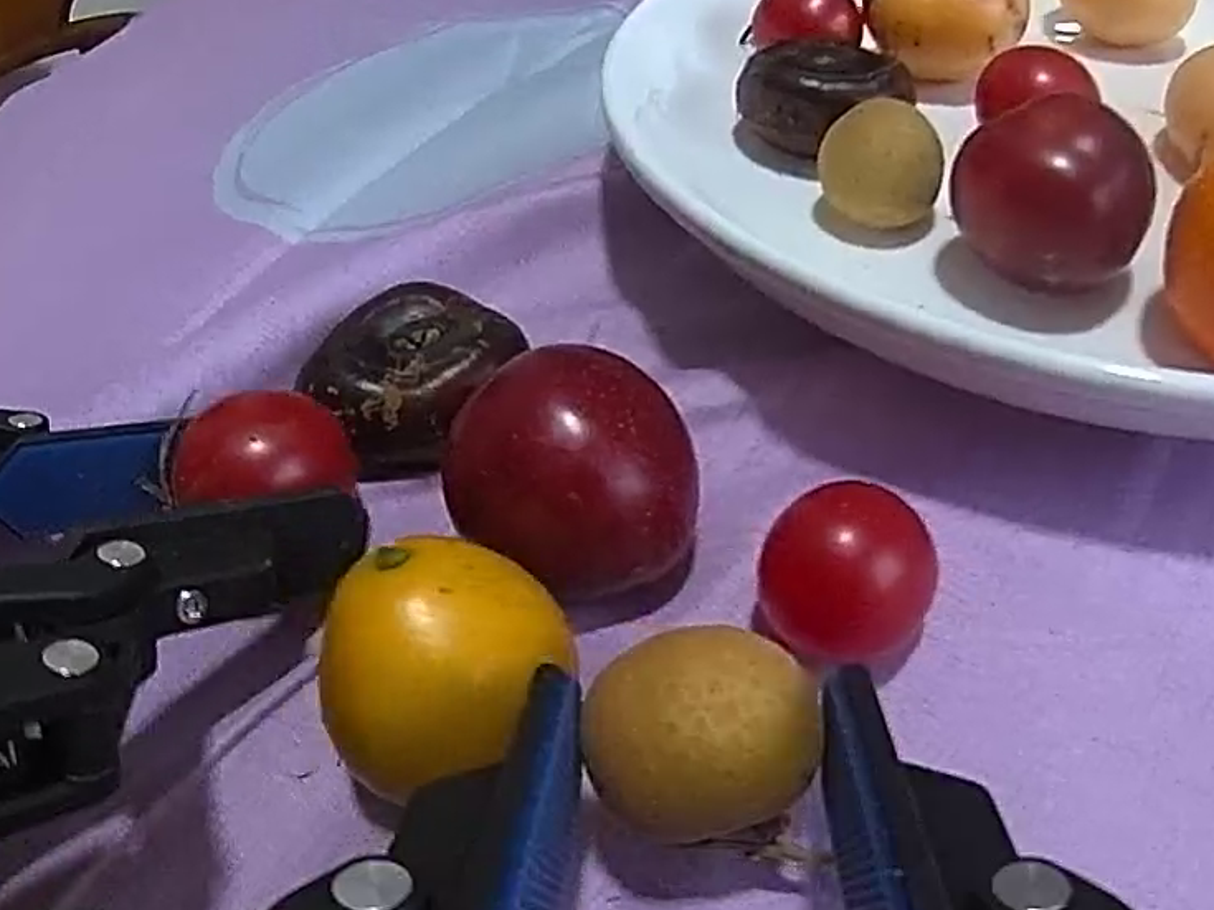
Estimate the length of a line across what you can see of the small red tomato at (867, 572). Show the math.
True span ≈ 2.6 cm
Edge pixels: (758, 572), (937, 572)
Apparent span = 937 - 758 = 179 px
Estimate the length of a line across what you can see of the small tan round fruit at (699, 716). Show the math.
True span ≈ 2.5 cm
Edge pixels: (690, 627), (712, 837)
Apparent span = sqrt((712 - 690)^2 + (837 - 627)^2) = 211 px
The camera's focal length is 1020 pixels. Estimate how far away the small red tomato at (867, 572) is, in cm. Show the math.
Depth = focal length * true span / apparent span = 1020 * 2.6 / 179 = 14.8 cm
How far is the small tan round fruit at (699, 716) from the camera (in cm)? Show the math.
Depth = focal length * true span / apparent span = 1020 * 2.5 / 211 = 12.1 cm
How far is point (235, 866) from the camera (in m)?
0.139
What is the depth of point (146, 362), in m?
0.239
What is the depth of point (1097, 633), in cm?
15.2
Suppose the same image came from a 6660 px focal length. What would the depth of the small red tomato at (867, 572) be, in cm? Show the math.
Depth = focal length * true span / apparent span = 6660 * 2.6 / 179 = 96.7 cm
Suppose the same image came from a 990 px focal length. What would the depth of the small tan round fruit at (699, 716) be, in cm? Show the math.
Depth = focal length * true span / apparent span = 990 * 2.5 / 211 = 11.7 cm
